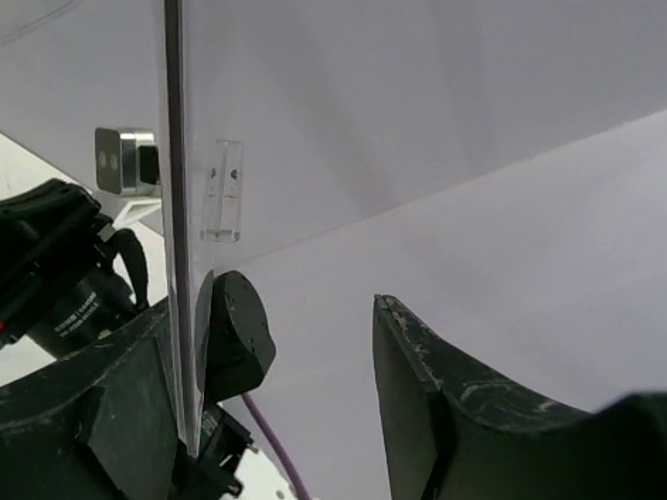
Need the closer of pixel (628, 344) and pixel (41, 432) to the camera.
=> Pixel (41, 432).
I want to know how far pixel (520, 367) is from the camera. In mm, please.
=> 854 millimetres.
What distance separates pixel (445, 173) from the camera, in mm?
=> 948 millimetres.
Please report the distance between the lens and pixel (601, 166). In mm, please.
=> 914 millimetres.
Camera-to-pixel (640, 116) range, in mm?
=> 921 millimetres.
